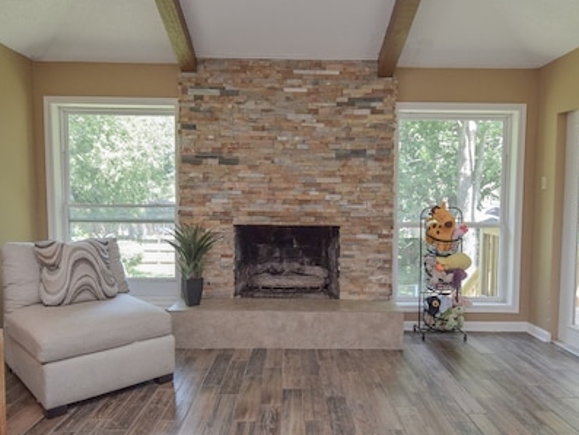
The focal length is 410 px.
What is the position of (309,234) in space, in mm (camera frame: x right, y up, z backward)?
(221, -176, -4341)

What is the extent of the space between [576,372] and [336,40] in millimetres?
3339

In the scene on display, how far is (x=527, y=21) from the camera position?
133 inches

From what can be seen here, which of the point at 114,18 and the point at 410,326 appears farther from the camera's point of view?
the point at 410,326

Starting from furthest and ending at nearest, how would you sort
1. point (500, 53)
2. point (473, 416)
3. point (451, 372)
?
point (500, 53) > point (451, 372) > point (473, 416)

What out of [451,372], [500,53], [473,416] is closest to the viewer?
[473,416]

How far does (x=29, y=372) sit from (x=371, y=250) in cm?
289

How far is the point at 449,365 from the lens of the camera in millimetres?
3233

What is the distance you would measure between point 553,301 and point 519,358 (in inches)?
30.1

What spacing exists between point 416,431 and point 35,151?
4.02 metres

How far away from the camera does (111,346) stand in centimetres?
264

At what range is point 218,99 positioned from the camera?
3941 mm

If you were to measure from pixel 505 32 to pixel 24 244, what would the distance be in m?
4.27

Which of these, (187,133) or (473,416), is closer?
(473,416)

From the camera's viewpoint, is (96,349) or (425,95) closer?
(96,349)

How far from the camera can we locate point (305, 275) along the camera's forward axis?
4338 mm

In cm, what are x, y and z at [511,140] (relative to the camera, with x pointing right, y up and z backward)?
(221, 76, -409)

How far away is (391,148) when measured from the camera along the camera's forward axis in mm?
3975

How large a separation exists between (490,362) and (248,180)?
2621 millimetres

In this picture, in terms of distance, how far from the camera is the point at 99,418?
244 cm

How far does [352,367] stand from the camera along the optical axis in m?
3.20

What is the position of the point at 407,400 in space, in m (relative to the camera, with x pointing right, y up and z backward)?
(0.77, -1.19, -2.66)

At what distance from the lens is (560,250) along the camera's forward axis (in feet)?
12.3
